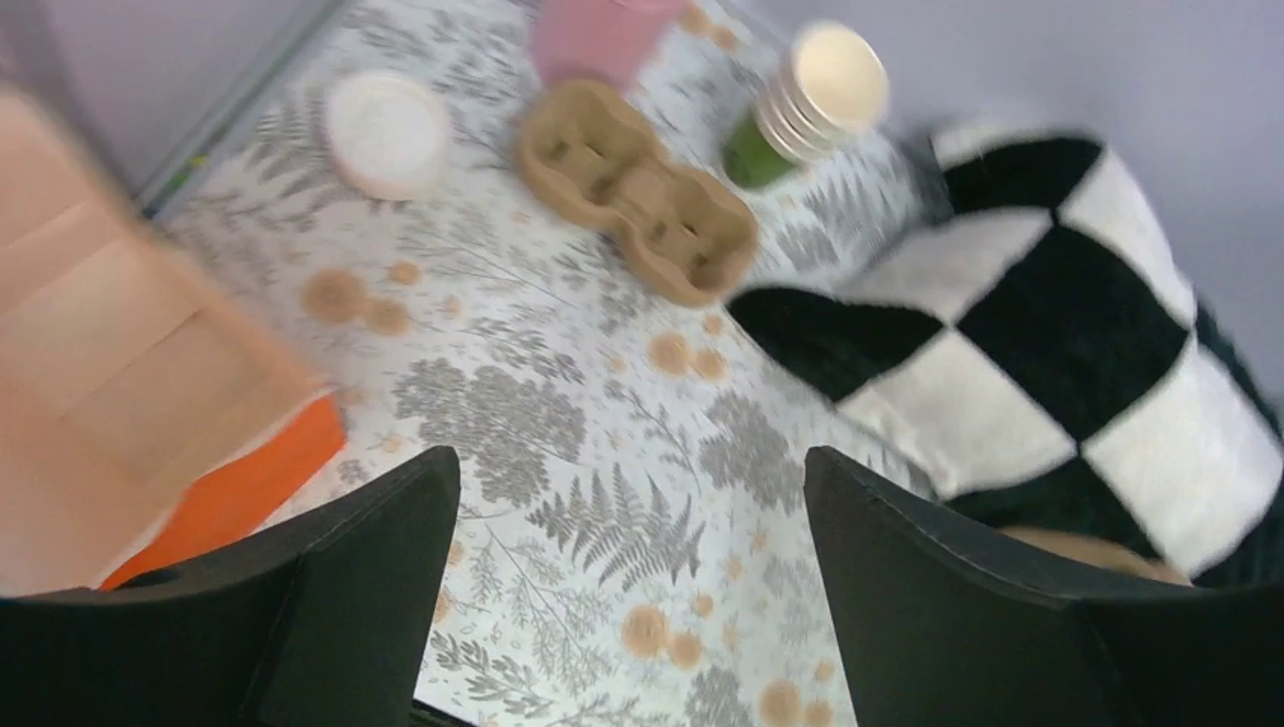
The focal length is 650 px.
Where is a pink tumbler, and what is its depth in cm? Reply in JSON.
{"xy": [600, 37], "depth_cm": 51.3}
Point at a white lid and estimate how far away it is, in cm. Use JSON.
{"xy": [385, 112], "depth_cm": 48.7}
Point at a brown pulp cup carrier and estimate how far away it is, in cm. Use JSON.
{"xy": [595, 170], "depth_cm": 56.2}
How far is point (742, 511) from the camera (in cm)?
59.2
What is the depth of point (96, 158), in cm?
42.6
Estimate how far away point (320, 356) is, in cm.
48.6
